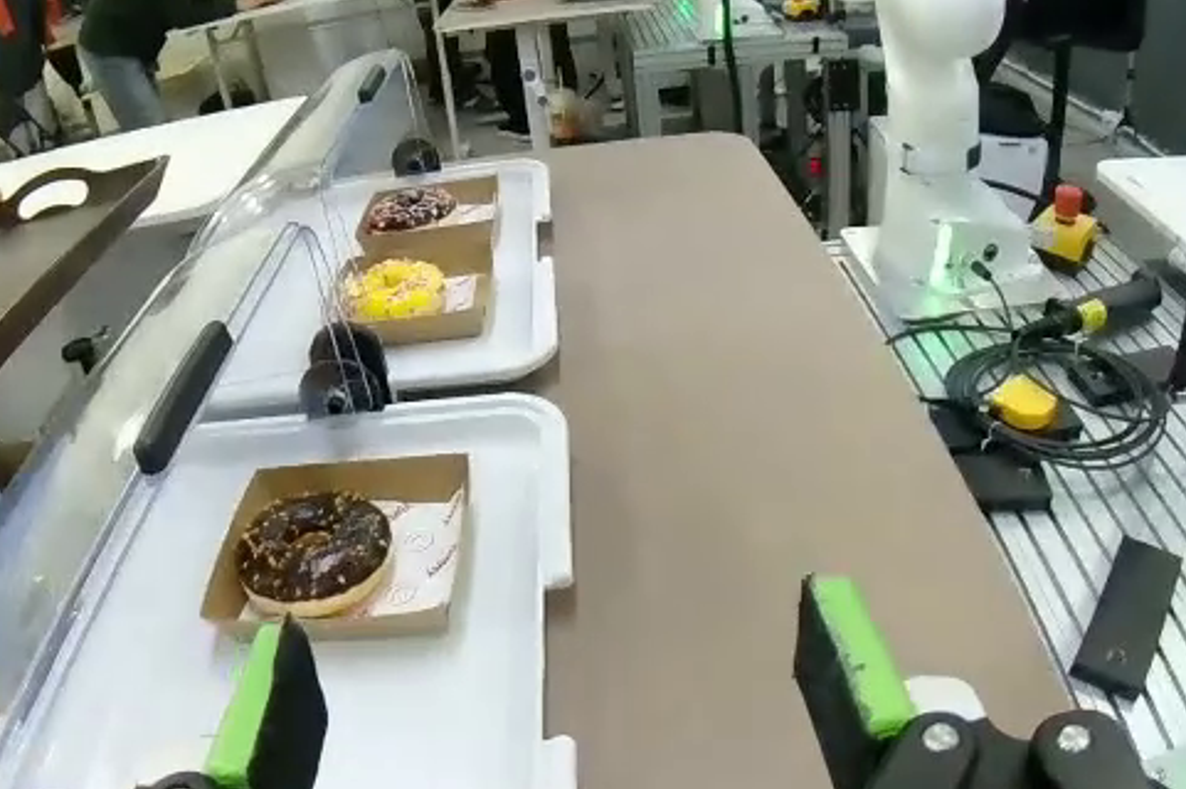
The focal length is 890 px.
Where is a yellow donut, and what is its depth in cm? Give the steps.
Location: (395, 289)
Edges: (348, 289), (442, 289)
Size in pixels = 442 − 348 = 94 px
Actual size ≈ 8.2 cm
Depth = focal length × actual size ÷ size in pixels = 890 × 8.2 ÷ 94 = 77.6 cm
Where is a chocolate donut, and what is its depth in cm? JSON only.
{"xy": [314, 553], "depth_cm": 49.3}
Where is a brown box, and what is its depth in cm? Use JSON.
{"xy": [422, 491], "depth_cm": 55.4}
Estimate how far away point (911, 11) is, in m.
0.796
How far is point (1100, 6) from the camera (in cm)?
219.1
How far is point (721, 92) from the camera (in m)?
2.417
